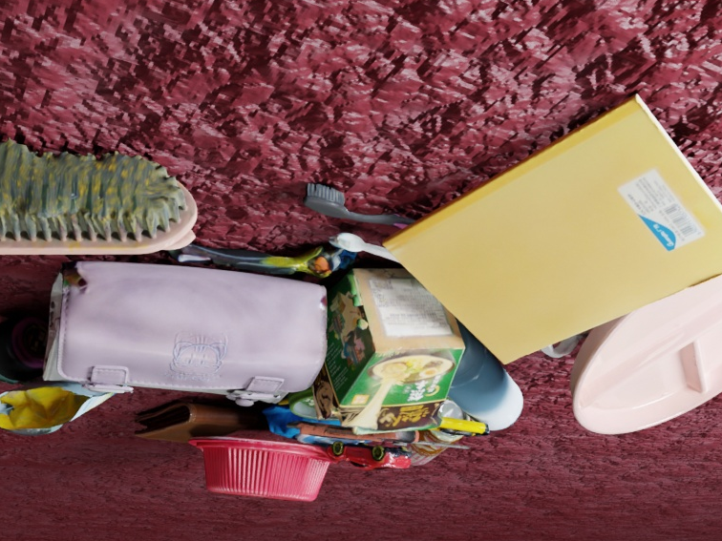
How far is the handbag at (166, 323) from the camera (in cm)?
68.9
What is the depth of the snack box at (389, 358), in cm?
71.6
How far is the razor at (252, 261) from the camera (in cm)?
66.0
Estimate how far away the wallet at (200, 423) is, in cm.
108.1
